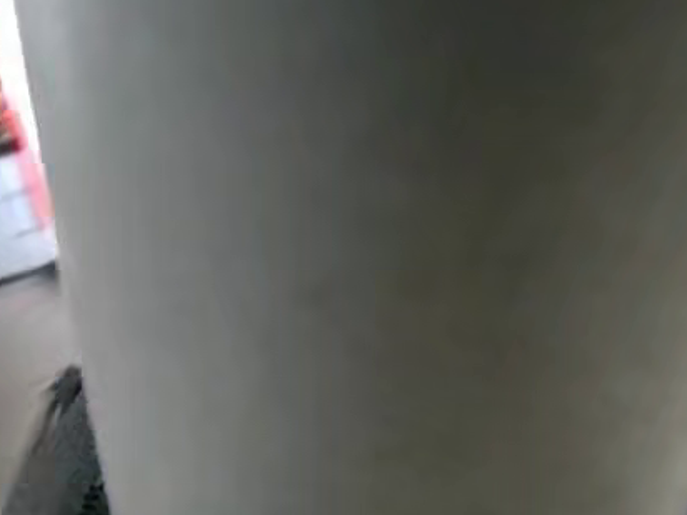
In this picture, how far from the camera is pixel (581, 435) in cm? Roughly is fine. approx. 6 cm
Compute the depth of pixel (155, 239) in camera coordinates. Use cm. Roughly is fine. approx. 6 cm
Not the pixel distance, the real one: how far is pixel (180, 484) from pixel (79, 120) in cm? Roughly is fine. approx. 3 cm
